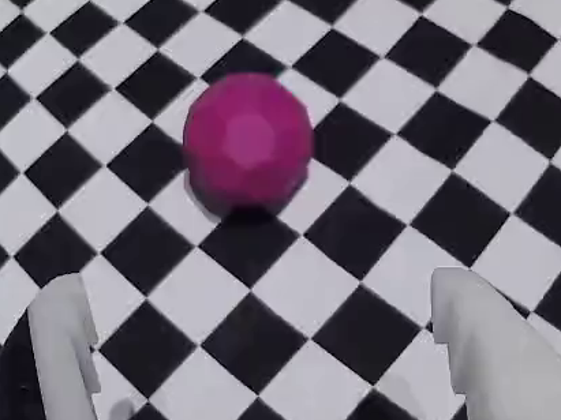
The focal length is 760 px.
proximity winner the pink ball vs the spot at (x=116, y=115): the pink ball
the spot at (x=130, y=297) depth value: 0.197m
